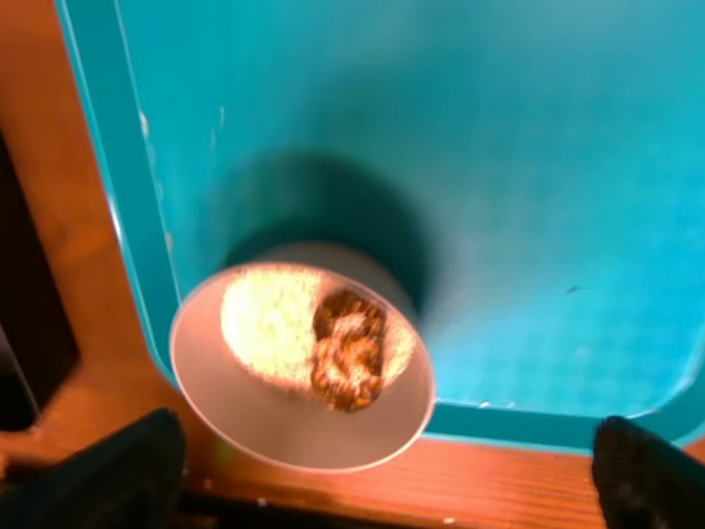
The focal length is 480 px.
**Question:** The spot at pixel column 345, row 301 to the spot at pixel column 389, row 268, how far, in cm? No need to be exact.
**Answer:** The distance is about 3 cm.

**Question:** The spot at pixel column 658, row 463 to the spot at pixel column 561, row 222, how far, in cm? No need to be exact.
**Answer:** The distance is about 15 cm.

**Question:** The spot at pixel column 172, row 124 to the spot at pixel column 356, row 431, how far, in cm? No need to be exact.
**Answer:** The distance is about 17 cm.

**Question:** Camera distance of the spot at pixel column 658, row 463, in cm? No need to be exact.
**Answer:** The camera is 7 cm from the spot at pixel column 658, row 463.

